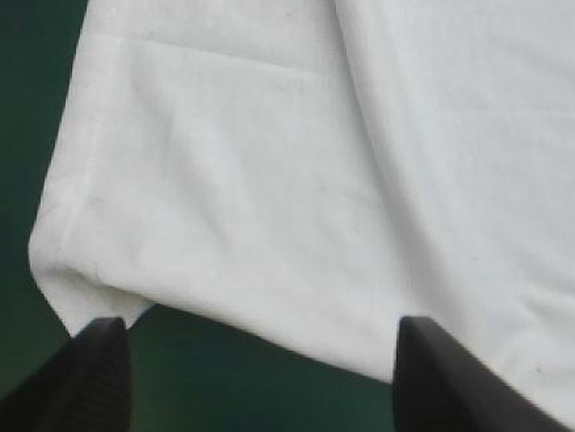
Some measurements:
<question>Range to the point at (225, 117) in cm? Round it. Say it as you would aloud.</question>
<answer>twenty-nine centimetres</answer>
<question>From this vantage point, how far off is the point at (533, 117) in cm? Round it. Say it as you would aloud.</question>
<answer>twenty-nine centimetres</answer>
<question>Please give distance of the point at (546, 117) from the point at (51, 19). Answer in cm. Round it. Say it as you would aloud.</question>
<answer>twenty-four centimetres</answer>
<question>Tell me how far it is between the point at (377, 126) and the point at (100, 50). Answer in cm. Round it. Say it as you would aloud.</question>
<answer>fourteen centimetres</answer>
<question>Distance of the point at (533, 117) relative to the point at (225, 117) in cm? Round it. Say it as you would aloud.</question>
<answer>fourteen centimetres</answer>
